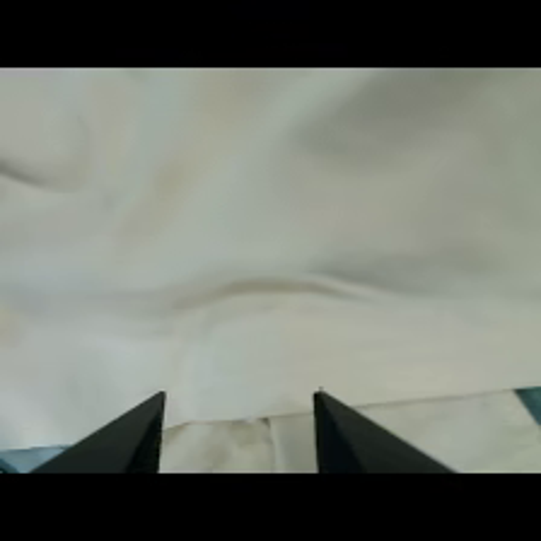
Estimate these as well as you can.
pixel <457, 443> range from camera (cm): 20.0
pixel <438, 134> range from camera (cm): 17.2
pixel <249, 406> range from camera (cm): 25.3
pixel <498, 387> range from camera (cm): 18.5
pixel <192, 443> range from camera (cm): 27.7
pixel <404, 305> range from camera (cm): 19.6
